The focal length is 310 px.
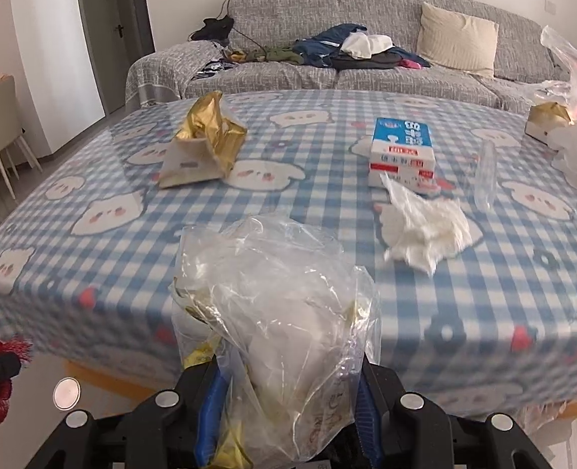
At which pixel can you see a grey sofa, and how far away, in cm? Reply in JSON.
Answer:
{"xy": [334, 77], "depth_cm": 108.2}

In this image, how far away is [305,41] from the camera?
1.26m

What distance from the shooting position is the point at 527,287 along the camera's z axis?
193 millimetres

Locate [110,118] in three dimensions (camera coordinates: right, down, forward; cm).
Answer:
(-189.0, -127.8, 276.6)

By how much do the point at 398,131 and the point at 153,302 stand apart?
0.990ft

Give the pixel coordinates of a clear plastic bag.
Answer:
[280,300]

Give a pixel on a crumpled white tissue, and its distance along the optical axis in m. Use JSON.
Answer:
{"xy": [427, 229], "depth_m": 0.214}

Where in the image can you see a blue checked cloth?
(233, 215)

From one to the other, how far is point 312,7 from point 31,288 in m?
1.78

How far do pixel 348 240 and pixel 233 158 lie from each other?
0.20m

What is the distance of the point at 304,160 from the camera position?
14.40 inches

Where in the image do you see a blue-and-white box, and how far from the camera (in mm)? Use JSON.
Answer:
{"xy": [401, 151], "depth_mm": 282}

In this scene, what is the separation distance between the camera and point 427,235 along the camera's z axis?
211 mm

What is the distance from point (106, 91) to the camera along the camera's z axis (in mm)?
2732

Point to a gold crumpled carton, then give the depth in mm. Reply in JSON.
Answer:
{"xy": [205, 143], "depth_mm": 305}

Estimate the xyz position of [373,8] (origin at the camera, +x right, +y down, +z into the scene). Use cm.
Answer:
(44.7, -125.0, 132.2)

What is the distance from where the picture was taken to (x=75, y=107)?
2.26 m

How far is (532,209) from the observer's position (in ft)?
0.89

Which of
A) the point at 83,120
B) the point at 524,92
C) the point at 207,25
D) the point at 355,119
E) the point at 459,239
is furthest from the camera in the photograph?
the point at 83,120

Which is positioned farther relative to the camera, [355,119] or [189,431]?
[355,119]

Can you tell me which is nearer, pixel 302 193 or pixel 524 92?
pixel 302 193

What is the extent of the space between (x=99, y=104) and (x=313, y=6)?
2367 mm

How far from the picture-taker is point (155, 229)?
0.29 m
